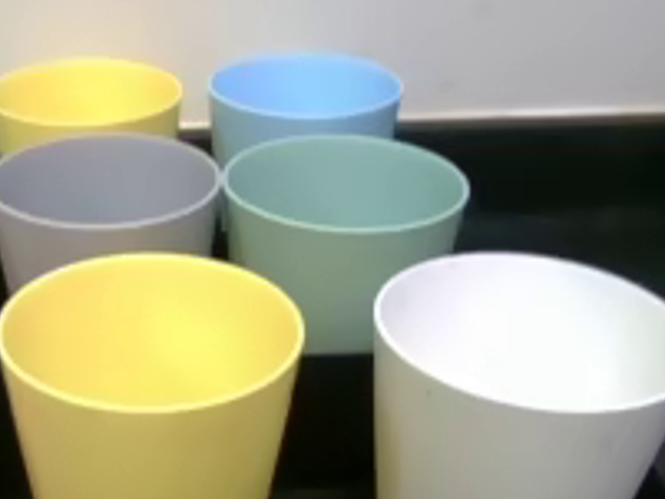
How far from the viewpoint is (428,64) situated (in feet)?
1.776

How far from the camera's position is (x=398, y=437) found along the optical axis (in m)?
0.277

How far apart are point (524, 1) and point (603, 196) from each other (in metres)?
0.104

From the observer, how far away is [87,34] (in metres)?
0.499

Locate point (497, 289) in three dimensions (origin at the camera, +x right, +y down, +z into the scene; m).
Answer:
(0.044, 0.012, 0.311)

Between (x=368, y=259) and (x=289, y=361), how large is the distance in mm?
97

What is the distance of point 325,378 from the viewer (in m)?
0.335

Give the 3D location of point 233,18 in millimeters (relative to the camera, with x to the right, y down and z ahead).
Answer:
(-48, -106, 511)

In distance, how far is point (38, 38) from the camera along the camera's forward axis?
0.493 meters

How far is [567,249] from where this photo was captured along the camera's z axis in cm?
53.2

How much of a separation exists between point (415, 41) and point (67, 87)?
16.7cm

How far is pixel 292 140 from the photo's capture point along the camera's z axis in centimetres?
39.8

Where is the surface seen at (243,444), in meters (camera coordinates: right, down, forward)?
(-0.021, 0.046, 0.251)

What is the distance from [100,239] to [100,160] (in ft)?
0.201

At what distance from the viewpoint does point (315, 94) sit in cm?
48.0

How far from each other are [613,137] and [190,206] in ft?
0.930

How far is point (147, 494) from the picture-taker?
0.810ft

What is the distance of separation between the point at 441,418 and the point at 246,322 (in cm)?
6.0
